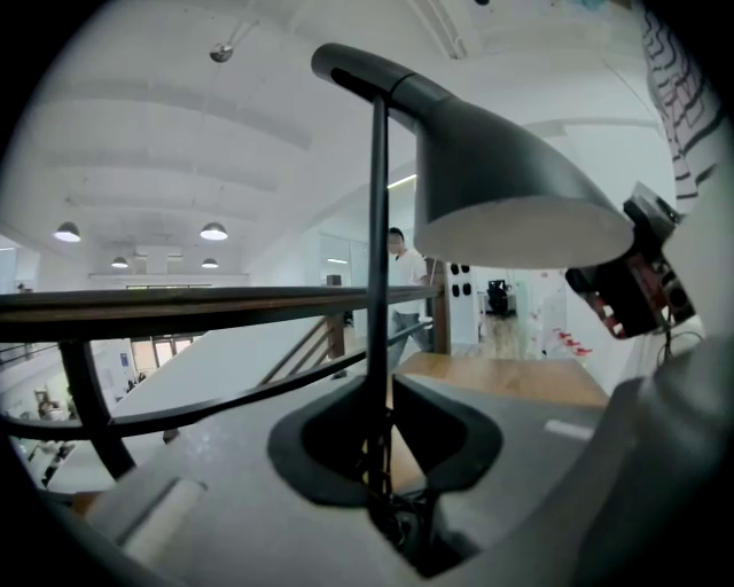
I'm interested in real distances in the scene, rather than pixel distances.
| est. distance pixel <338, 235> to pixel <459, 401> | 4.35 m |
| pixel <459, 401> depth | 0.07 m |
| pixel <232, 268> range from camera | 5.01 m |
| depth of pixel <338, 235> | 4.08 m |
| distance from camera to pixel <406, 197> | 3.68 m |
